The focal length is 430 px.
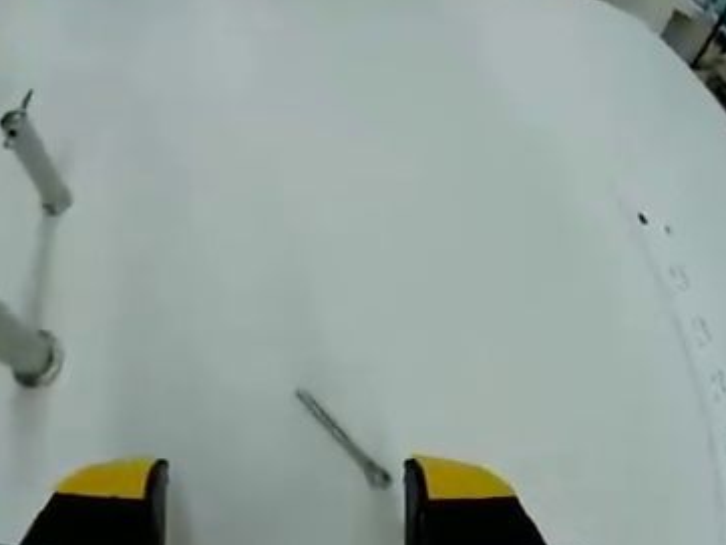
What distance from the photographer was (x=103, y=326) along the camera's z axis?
155mm

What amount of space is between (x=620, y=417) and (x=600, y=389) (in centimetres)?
2.1

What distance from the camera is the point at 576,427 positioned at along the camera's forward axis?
182 millimetres

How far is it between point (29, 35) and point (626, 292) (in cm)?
50.7

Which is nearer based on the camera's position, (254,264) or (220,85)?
(254,264)

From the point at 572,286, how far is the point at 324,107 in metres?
0.18

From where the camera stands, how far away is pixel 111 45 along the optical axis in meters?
0.25

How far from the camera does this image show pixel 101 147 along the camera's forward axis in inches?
7.88

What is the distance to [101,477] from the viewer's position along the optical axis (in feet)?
0.26

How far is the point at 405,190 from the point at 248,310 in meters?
0.11

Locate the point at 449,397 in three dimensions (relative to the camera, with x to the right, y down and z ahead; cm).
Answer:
(3.9, 5.3, 17.6)

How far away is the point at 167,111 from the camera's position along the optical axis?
0.22 metres

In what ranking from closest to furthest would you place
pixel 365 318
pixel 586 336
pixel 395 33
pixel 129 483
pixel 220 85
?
1. pixel 129 483
2. pixel 365 318
3. pixel 586 336
4. pixel 220 85
5. pixel 395 33

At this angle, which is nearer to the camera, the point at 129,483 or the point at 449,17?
the point at 129,483

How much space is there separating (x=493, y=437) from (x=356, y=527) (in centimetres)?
7.0

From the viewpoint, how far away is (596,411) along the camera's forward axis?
0.621 feet

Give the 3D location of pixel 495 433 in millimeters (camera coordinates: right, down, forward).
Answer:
(61, 69, 173)

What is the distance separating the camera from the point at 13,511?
106 millimetres

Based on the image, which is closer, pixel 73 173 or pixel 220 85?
pixel 73 173

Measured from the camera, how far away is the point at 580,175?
0.28m

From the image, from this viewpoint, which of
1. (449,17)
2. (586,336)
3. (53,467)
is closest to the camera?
(53,467)

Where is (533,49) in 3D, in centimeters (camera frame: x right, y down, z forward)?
(18.6, -22.2, 37.0)

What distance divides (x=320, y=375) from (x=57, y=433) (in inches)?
4.41
